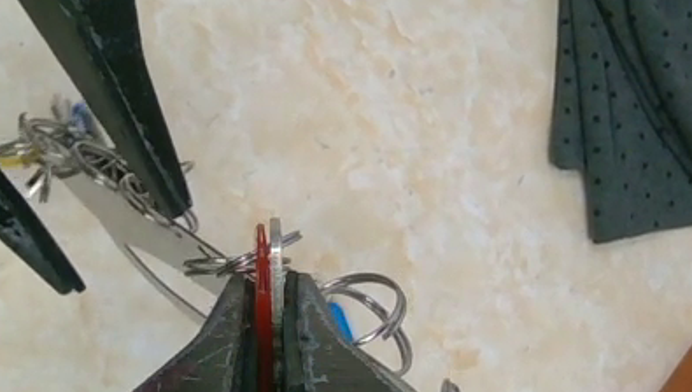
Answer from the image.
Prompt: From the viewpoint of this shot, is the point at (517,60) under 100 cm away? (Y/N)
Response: Y

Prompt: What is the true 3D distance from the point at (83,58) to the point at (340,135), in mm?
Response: Estimated: 346 mm.

